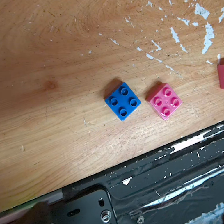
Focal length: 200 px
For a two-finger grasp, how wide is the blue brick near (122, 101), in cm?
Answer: 3.1 centimetres
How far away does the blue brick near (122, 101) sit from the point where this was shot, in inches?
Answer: 9.0 inches
